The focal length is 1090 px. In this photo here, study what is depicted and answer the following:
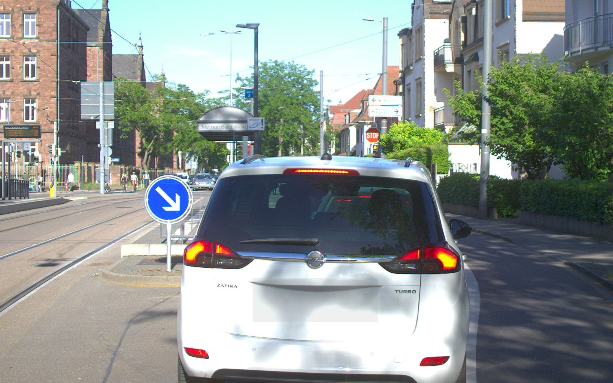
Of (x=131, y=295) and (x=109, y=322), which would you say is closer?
(x=109, y=322)

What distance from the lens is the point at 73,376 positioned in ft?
26.6

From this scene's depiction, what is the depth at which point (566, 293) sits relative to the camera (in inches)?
572

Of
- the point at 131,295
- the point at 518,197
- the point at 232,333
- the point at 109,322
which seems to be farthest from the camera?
the point at 518,197

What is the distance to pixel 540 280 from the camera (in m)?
16.2

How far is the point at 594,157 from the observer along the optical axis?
2874 cm

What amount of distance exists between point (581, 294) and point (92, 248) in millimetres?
10464

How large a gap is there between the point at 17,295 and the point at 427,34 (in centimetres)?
5898

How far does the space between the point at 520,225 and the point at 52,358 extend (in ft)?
74.2

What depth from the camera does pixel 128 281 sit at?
14624 mm

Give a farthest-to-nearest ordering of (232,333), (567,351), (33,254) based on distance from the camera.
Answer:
(33,254) > (567,351) > (232,333)

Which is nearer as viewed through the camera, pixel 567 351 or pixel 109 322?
pixel 567 351

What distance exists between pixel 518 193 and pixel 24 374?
2724 centimetres

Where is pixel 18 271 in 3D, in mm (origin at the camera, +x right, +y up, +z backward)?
(-4406, -1277, -16820)

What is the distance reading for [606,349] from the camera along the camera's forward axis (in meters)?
10.0

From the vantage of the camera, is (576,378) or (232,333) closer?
(232,333)

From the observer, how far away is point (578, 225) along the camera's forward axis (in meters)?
26.6

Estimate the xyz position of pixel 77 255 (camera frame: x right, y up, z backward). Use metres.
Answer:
(-4.09, -1.22, -19.74)

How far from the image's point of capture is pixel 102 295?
44.1 ft

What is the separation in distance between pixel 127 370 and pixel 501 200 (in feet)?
88.7

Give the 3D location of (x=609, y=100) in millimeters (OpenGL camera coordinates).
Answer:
(7753, 2214, -27791)

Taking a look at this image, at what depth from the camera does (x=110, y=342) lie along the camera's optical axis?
975 cm

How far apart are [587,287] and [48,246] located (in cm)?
1157
